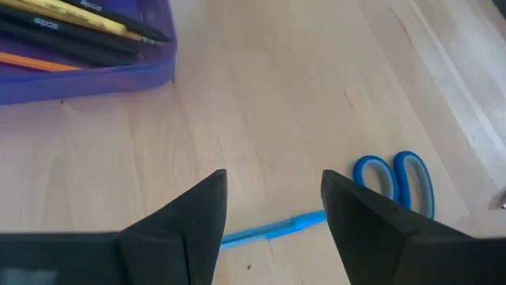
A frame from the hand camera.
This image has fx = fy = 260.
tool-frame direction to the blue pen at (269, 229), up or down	down
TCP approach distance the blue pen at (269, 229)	6.6 centimetres
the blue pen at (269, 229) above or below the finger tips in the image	below
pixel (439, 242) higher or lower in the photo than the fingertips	lower
